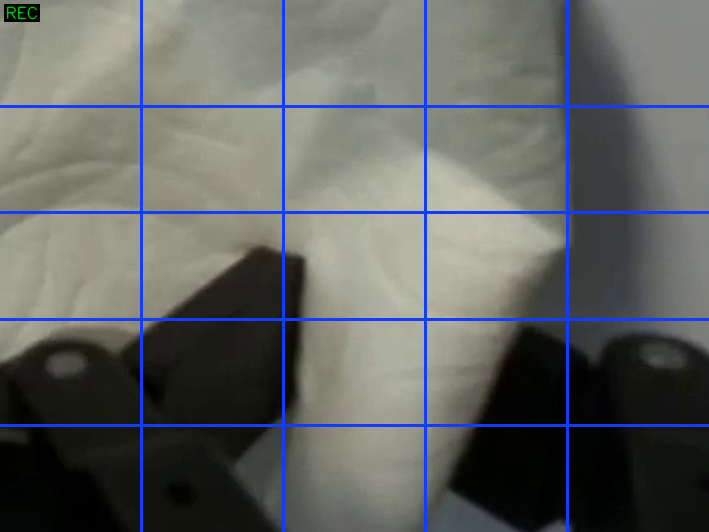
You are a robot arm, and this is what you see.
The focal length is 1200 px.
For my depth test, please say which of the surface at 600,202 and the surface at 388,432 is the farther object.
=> The surface at 600,202.
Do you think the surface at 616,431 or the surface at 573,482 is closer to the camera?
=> The surface at 616,431.
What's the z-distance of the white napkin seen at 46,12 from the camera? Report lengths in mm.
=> Around 132 mm.
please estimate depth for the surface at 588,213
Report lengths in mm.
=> Around 168 mm.
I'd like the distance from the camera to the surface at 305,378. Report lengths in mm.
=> Around 153 mm.
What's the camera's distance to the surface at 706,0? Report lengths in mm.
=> Around 158 mm.
